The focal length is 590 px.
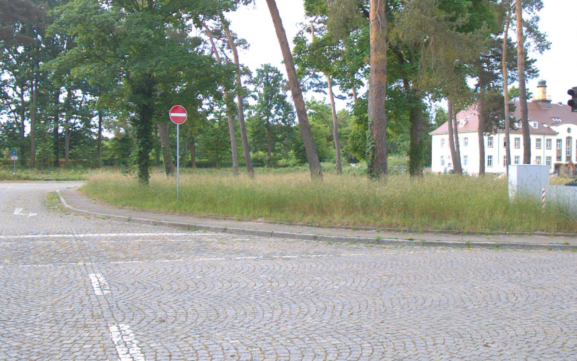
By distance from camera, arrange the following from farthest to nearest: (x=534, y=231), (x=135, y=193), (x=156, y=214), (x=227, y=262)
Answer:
1. (x=135, y=193)
2. (x=156, y=214)
3. (x=534, y=231)
4. (x=227, y=262)

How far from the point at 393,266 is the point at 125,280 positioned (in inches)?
165

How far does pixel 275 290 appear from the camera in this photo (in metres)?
7.56

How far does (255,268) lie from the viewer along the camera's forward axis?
9.19 metres

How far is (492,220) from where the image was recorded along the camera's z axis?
14.6 meters

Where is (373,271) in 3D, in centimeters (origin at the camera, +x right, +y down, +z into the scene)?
(130, 132, 912)

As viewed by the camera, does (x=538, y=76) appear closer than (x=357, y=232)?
No

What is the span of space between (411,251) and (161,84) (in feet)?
57.8

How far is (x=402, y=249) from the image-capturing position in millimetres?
12286

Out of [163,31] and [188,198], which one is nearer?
[188,198]

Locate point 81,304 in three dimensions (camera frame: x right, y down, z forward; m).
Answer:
(-2.29, 1.30, 6.56)

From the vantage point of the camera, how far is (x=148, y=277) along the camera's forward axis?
831 cm

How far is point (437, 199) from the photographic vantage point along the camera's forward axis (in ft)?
49.7

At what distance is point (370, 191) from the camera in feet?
56.2

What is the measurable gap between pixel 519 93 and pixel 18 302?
35.3 metres

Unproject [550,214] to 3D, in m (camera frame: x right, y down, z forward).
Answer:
(6.39, 0.80, 14.56)

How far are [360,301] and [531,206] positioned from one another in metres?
9.50

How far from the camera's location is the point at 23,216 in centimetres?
1856

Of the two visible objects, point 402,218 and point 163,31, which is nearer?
point 402,218

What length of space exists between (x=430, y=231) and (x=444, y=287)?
6.78 m

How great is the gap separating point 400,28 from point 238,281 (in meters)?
9.63

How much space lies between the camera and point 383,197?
51.5ft

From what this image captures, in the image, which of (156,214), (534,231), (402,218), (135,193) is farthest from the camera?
(135,193)
